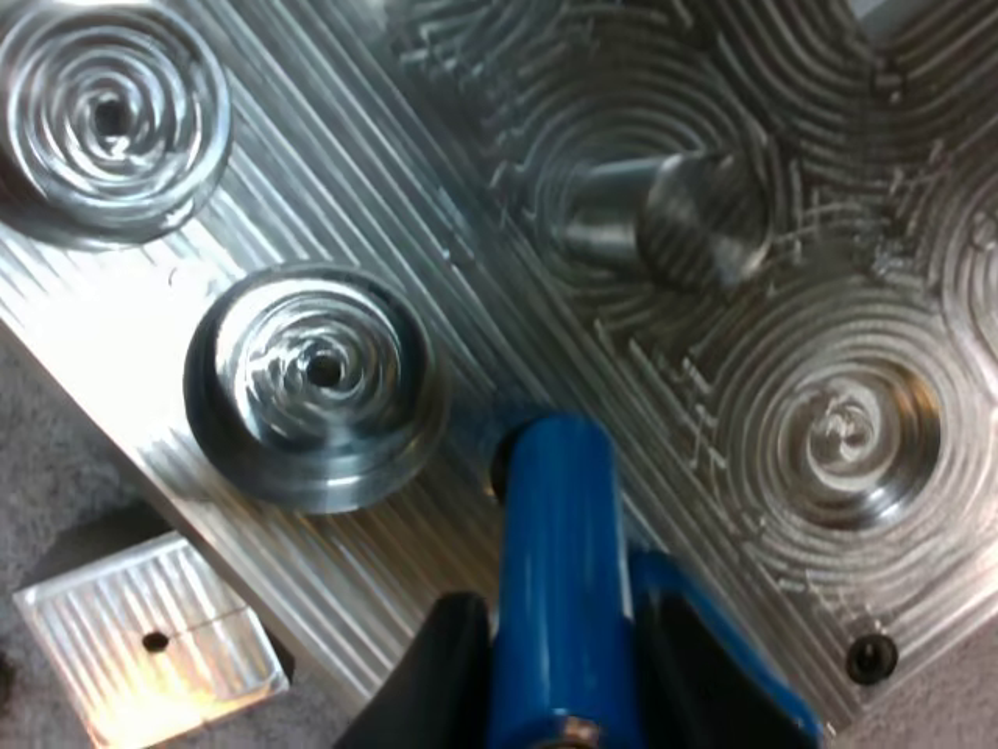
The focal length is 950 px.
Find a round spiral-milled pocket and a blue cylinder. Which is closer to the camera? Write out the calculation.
Round spiral-milled pocket: pixel (317, 386), depth ≈ 15.4 cm
Blue cylinder: pixel (563, 654), depth ≈ 10.0 cm
Compare the depths: 10.0 < 15.4
Answer: blue cylinder
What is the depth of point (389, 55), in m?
0.14
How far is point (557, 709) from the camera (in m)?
0.09
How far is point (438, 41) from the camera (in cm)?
14.2
